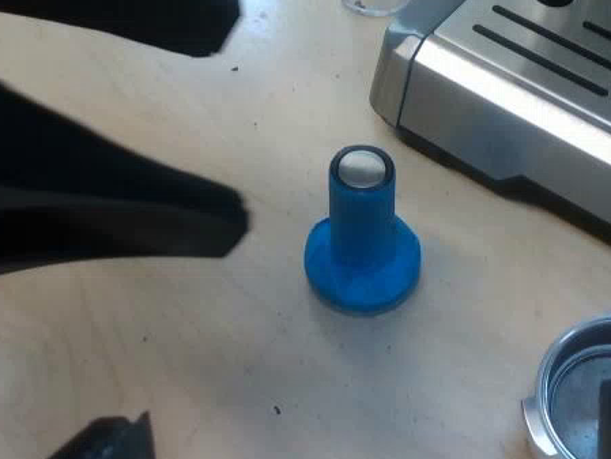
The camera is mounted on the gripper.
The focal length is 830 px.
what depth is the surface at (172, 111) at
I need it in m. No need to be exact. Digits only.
0.43
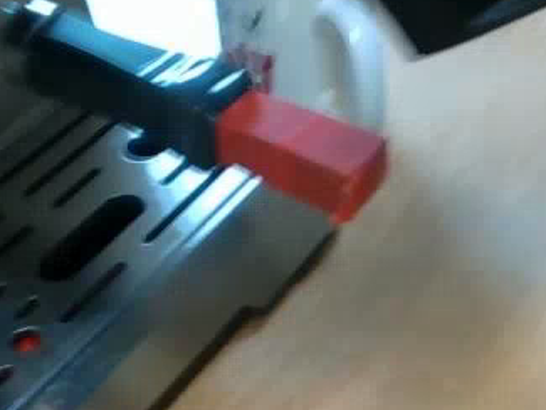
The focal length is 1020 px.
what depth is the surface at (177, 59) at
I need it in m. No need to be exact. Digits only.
0.30
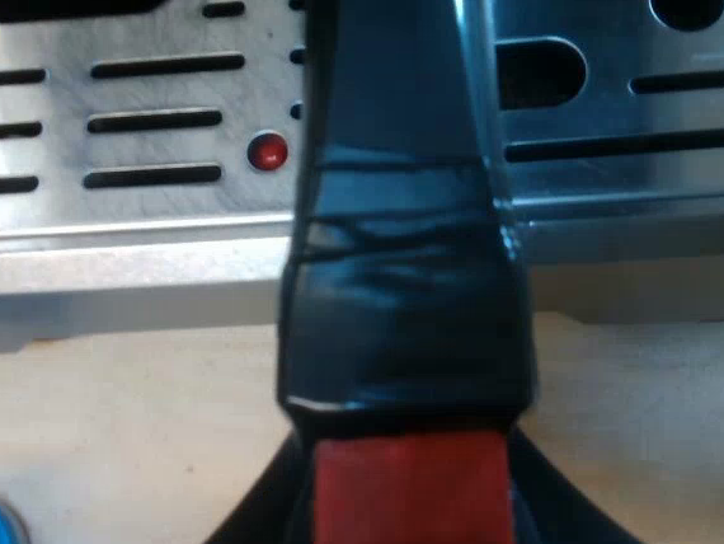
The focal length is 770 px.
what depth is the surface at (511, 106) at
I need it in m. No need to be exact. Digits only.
0.20
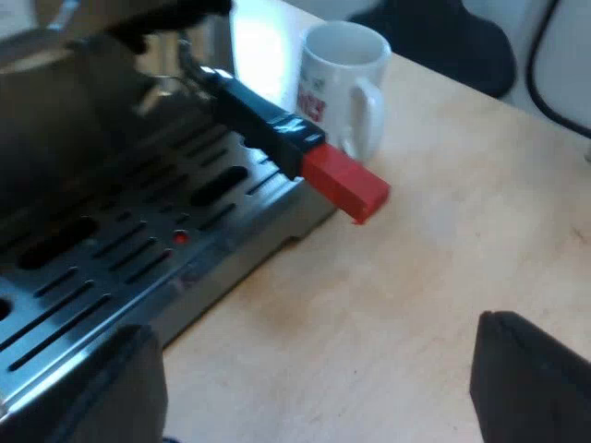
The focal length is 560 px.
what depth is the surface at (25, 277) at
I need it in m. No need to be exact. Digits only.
0.34
